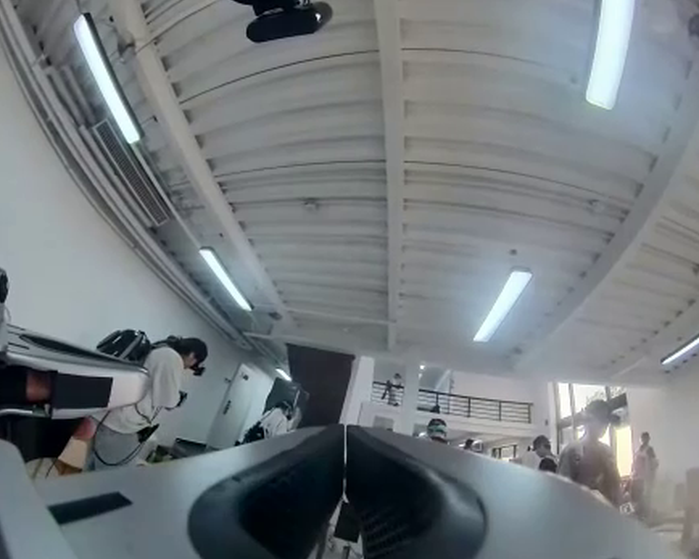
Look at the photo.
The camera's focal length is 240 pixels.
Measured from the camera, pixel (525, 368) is 317 centimeters away.
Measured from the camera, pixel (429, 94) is 127 centimeters away.
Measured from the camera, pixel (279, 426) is 238 centimeters away.
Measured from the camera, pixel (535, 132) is 121 centimeters away.
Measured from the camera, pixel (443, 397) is 726 centimeters away.
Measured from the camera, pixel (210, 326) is 399 centimeters away.
